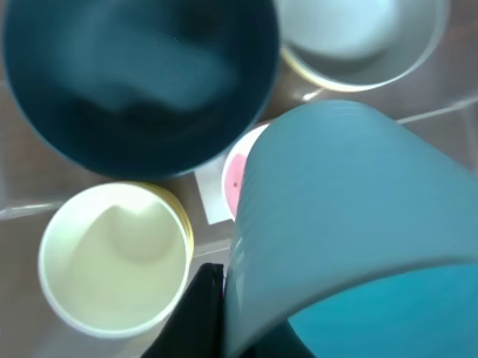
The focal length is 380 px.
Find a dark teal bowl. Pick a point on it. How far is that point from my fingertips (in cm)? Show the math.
Where the fingertips would meet: pixel (216, 282), depth ≈ 9.5 cm
Dark teal bowl: pixel (135, 53), depth ≈ 28.3 cm
Ahead = object depth − fingertip depth = 28.3 − 9.5 = 18.8 cm
Right of the fingertips ≈ -6.2 cm
Down from the fingertips ≈ -10.4 cm
Straight-line distance = √(ahead² + right² + down²) = √(18.8² + (-6.2)² + (-10.4)²) = 22.4 cm
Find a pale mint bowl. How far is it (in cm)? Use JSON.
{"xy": [357, 6], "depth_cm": 30.2}
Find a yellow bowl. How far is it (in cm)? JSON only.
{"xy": [114, 258], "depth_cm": 26.0}
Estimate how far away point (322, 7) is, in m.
0.303
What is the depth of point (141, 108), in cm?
29.0
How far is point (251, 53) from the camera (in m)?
0.251
